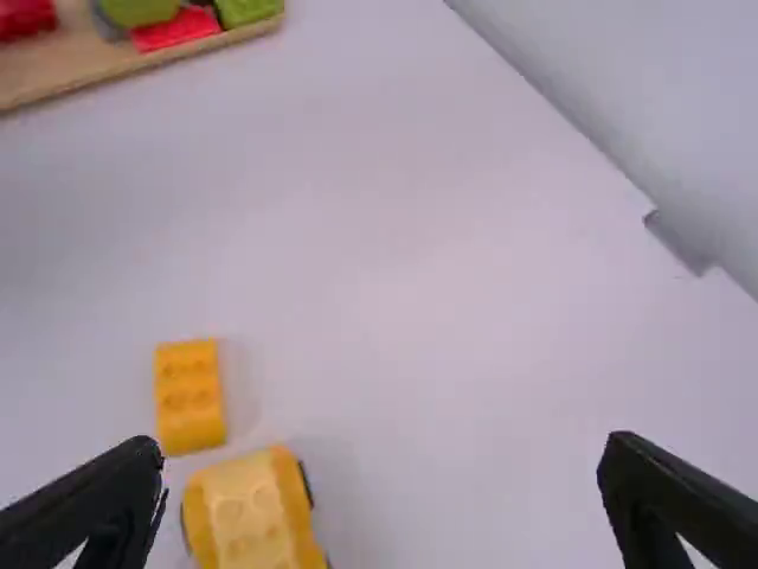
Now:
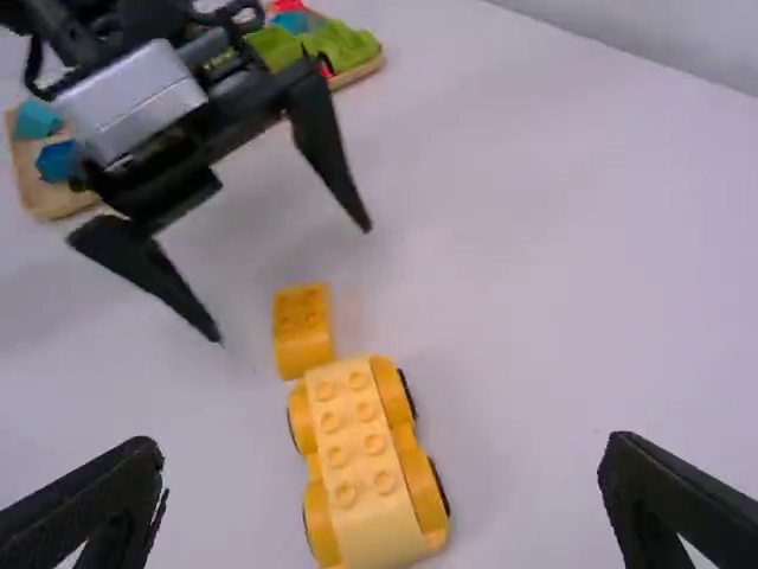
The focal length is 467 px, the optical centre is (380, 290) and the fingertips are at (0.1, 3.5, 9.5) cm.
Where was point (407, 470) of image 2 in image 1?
out of view
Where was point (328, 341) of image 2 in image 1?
[220, 420]
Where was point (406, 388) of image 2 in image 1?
[307, 485]
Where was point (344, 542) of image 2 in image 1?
out of view
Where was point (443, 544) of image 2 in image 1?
out of view
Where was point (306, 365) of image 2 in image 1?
[194, 443]
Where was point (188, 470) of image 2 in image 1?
out of view
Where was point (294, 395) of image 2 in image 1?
[189, 491]
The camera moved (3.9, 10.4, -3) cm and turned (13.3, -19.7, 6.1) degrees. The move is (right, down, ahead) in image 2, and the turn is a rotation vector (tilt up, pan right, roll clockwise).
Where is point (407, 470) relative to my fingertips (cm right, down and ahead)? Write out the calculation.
Same point in image 1: out of view, so can't triangulate
Estimated depth ≈ 19.0 cm
Right of the camera = (x - centre x) · depth / focal length = (407 - 380) · 19.0 / 467 = 1.1 cm
Down from the camera = (y - centre y) · depth / focal length = (470 - 290) · 19.0 / 467 = 7.3 cm
Offset = (right, down, depth) - fingertips = (1.1, 7.3, 19.0) - (0.1, 3.5, 9.5) = (1.0, 3.8, 9.5) cm
Would the fingertips close on that exact spot? no
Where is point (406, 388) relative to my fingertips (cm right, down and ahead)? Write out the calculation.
Same point in image 1: (307, 485)
Lens distortion: small
With the camera's turn undone = (307, 485) rotated by (-13.3, 19.7, -6.1) degrees = (502, 632)
Shift in y = 632 - 388 = 244 px
Pixels from centre = 632 - 290 = 342 px
Depth = (focal length · move down - pixels from centre · move ahead) / shift = (467 · 10.4 - 342 · (-3)) / 244 = (4856.8 - (-1026)) / 244 = 5882.8 / 244 = 24.1 cm
Right of the camera = (x - centre x) · depth / focal length = (406 - 380) · 24.1 / 467 = 1.3 cm
Down from the camera = (y - centre y) · depth / focal length = (388 - 290) · 24.1 / 467 = 5.1 cm
Offset = (right, down, depth) - fingertips = (1.3, 5.1, 24.1) - (0.1, 3.5, 9.5) = (1.2, 1.6, 14.6) cm
Would the fingertips close on that exact spot? no
